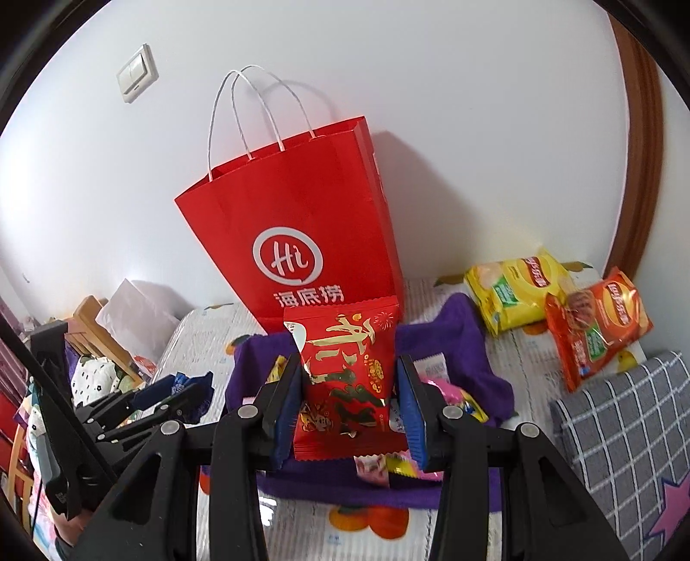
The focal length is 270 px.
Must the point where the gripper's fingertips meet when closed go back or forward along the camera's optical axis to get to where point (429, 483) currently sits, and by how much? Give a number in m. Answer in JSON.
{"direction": "forward", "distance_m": 0.072}

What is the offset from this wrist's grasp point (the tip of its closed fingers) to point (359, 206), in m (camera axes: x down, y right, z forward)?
(-0.121, 0.007, 0.119)

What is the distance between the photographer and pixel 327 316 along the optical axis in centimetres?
12.1

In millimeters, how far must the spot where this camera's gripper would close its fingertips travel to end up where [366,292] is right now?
201

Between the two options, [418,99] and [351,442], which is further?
[418,99]

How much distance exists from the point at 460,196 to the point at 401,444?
34.7 cm

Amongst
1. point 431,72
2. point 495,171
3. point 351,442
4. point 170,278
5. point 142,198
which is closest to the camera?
point 351,442

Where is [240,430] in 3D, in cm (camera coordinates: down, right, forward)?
(3.9, -3.1, 6.4)

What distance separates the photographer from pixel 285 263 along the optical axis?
30.2cm

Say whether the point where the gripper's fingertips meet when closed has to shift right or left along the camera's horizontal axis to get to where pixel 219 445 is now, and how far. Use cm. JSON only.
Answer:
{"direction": "left", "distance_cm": 3.6}

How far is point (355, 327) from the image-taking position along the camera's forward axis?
114 mm

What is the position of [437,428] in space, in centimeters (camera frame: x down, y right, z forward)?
(3.9, 2.6, 6.8)

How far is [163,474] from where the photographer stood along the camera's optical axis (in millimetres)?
42

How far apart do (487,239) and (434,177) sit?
0.14 meters

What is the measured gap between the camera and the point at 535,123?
24.2cm

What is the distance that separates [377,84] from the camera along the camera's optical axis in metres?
0.25

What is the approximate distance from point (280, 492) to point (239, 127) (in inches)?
18.12

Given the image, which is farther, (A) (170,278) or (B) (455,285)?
(A) (170,278)

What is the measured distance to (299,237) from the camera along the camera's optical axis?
27.6 cm

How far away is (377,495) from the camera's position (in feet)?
0.64

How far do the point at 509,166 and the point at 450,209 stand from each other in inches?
4.53

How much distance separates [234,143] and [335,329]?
1.143 ft

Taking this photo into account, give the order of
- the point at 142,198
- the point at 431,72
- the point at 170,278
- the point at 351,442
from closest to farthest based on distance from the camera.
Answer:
1. the point at 351,442
2. the point at 431,72
3. the point at 142,198
4. the point at 170,278

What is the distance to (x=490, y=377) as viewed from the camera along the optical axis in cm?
24.7

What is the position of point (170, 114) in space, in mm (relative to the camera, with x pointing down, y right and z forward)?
(-281, -282, 271)

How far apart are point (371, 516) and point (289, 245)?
30.6 cm

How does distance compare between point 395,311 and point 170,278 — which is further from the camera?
point 170,278
